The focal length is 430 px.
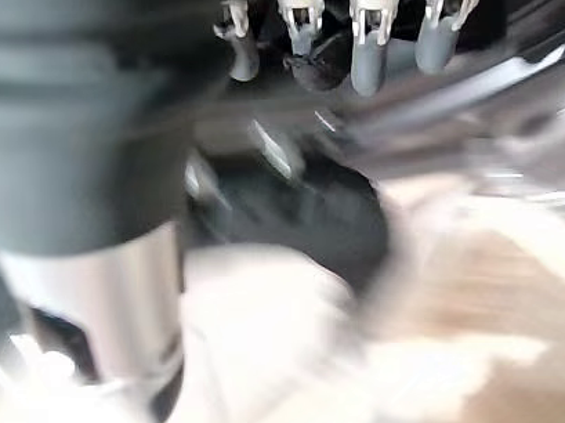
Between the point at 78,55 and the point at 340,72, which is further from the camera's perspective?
the point at 340,72

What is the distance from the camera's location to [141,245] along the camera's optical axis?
0.227ft

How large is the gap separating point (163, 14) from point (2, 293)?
0.146 meters

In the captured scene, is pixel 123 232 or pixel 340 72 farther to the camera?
pixel 340 72

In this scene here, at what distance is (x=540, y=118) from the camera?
0.620 feet

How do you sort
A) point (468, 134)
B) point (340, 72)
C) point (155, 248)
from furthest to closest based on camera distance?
1. point (468, 134)
2. point (340, 72)
3. point (155, 248)

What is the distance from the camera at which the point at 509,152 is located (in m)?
0.202

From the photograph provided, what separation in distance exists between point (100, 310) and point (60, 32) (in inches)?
1.66

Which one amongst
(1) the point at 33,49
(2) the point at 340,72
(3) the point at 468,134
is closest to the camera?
(1) the point at 33,49

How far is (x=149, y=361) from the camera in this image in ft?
0.264

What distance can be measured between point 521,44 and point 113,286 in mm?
188

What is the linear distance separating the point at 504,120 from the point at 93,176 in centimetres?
19.0

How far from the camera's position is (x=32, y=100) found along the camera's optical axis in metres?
0.053

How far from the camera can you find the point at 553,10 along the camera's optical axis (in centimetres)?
17.2

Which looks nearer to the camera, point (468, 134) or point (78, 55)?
point (78, 55)

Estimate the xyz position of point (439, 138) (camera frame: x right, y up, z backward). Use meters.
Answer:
(0.077, 0.035, -0.206)

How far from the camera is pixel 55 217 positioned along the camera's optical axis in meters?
0.063

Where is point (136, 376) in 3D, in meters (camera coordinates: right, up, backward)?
(-0.025, -0.029, -0.080)

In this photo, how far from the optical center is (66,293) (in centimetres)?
7.0

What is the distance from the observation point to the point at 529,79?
0.182 metres

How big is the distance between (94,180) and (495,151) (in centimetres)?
19.4

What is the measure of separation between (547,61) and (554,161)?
1.85 inches

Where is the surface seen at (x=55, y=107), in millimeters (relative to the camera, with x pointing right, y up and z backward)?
(-27, 12, -53)
